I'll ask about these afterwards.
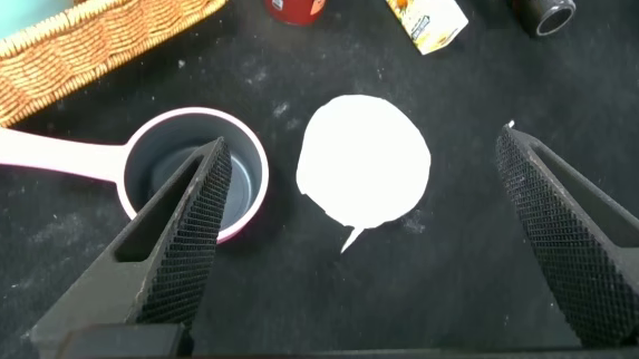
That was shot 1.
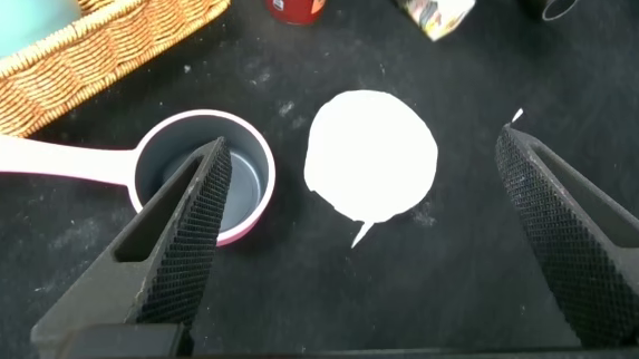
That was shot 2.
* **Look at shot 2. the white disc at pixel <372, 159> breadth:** 10.4 cm
